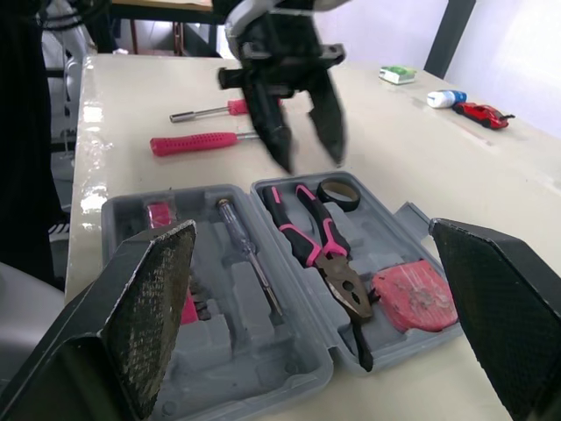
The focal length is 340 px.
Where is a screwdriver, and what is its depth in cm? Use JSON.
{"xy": [251, 254], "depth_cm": 26.6}
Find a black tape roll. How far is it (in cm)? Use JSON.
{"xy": [339, 194], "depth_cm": 34.0}
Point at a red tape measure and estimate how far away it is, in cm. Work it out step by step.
Pixel: (413, 295)
Endpoints: (403, 264), (425, 331)
Span in the image = sqrt((425 - 403)**2 + (331 - 264)**2) = 71 px
Real span ~ 5.4 cm
Distance from the camera = focal length * real span / span in the image = 340 * 5.4 / 71 = 25.9 cm
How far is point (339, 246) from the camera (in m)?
0.277
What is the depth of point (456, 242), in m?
0.087
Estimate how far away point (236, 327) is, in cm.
22.0
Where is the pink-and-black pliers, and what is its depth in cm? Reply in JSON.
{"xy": [321, 254], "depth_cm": 27.2}
